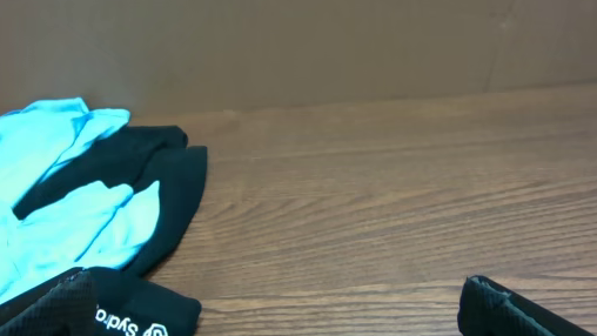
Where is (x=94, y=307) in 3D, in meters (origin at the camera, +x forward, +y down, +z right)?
(0.095, 0.035, -0.052)

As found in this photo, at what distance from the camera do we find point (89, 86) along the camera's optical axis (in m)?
0.574

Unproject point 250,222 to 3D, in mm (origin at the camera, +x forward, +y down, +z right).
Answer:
(376, 53, -47)

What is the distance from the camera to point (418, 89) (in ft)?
2.037

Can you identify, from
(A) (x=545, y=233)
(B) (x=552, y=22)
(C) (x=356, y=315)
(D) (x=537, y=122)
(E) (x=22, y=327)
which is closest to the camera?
(E) (x=22, y=327)

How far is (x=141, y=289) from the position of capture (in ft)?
0.924

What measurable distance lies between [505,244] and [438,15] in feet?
1.174

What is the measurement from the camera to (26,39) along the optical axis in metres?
0.523

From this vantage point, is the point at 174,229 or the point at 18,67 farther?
the point at 18,67

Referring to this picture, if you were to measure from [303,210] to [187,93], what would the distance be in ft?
1.035

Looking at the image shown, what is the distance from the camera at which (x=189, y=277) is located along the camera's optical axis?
1.044 ft

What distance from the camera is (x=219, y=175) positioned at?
44.9 centimetres

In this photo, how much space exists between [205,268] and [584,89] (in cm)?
64.1

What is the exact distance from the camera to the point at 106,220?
35.6 cm

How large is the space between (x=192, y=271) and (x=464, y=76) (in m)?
0.514

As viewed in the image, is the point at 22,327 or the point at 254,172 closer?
the point at 22,327

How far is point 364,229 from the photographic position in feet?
1.189
